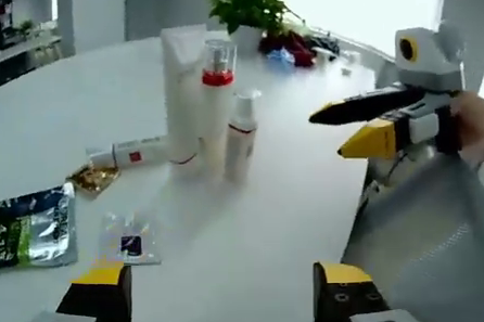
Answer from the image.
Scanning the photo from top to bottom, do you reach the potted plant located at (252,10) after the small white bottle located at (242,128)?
no
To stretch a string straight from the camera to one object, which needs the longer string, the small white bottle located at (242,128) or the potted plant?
the potted plant
